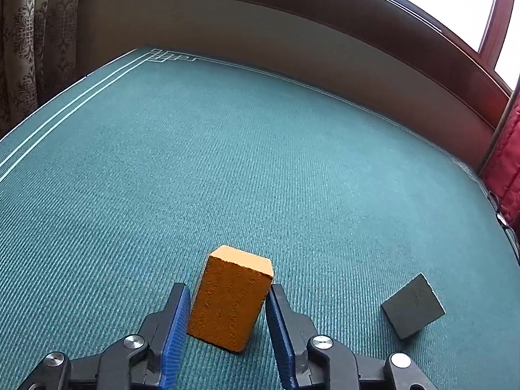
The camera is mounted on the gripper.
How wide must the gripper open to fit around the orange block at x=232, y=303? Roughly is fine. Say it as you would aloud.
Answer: three centimetres
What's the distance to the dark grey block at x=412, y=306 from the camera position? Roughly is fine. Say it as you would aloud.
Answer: thirteen centimetres
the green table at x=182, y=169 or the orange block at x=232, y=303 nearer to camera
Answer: the orange block
